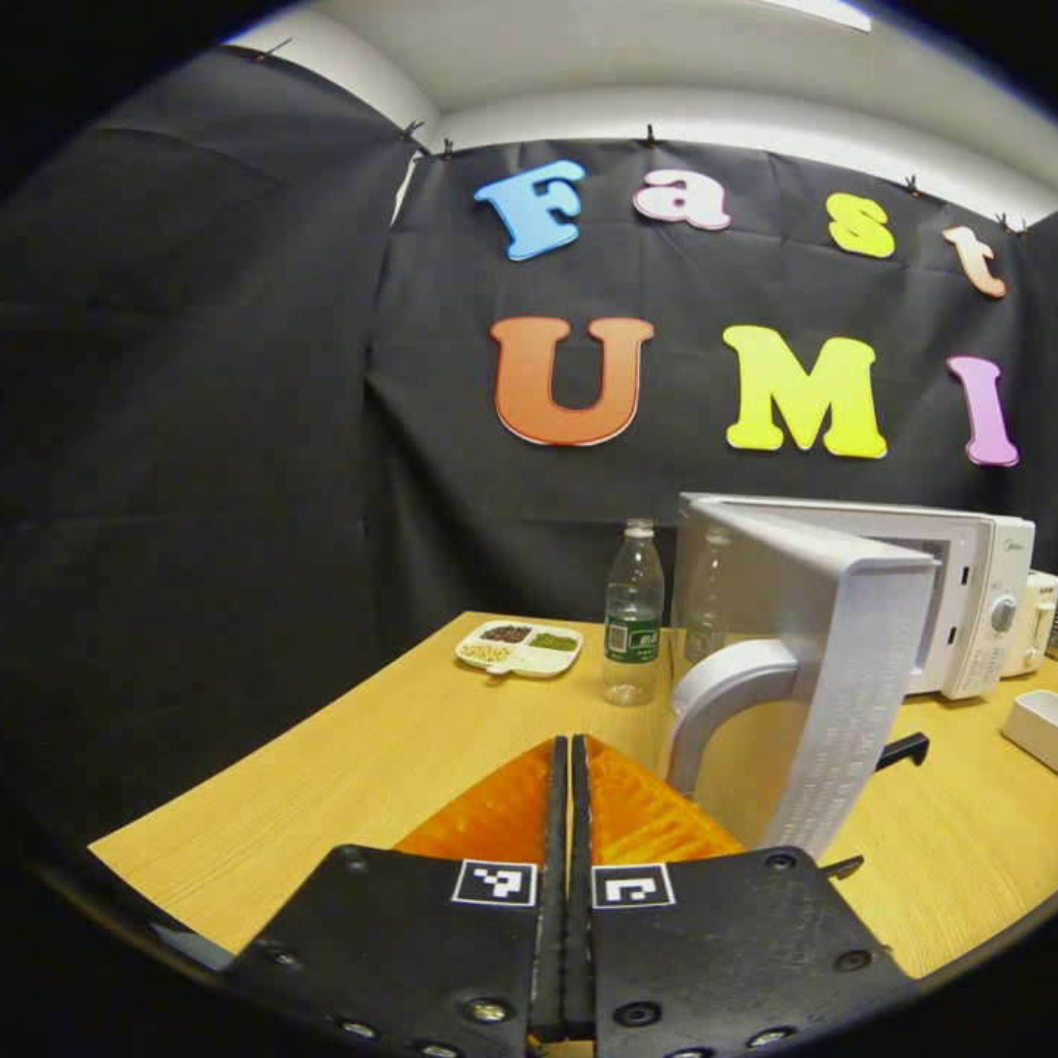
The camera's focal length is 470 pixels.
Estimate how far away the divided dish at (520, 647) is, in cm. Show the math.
True size ≈ 15.3 cm
Opposite edges: (459, 644), (578, 655)
Size in pixels = √((578 − 459)² + (655 − 644)²) = 120 px
Distance = focal length × true size ÷ size in pixels = 470 × 15.3 ÷ 120 = 59.9 cm
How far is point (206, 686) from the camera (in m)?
0.499
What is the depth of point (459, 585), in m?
0.859
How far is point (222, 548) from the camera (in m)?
0.535
